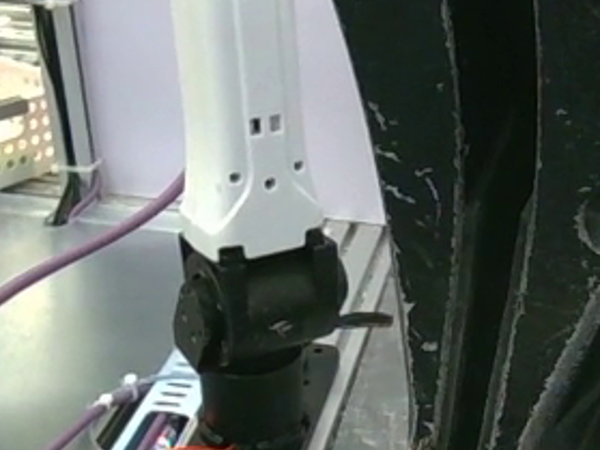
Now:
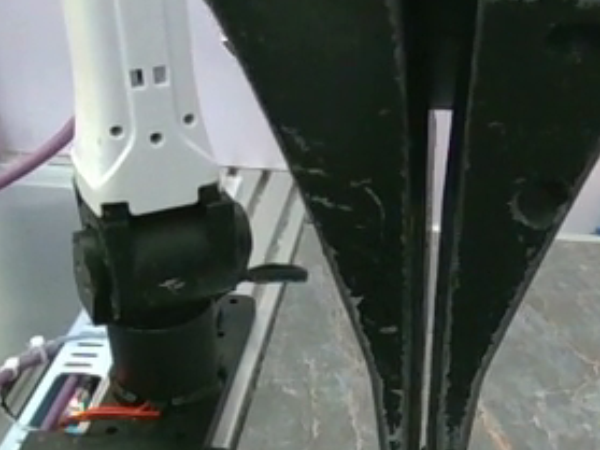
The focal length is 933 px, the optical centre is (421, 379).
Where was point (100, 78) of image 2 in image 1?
[222, 126]
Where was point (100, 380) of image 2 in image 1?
[187, 419]
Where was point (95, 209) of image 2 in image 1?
[208, 254]
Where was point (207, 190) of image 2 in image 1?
[313, 233]
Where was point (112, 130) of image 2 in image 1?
[231, 176]
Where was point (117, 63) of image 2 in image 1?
[238, 112]
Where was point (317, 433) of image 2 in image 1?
out of view
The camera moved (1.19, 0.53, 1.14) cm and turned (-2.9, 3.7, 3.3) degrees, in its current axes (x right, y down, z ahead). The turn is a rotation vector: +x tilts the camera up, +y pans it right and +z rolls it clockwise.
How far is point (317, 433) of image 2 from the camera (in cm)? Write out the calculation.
Match in image 1: out of view, so can't triangulate
Depth ≈ 55.2 cm
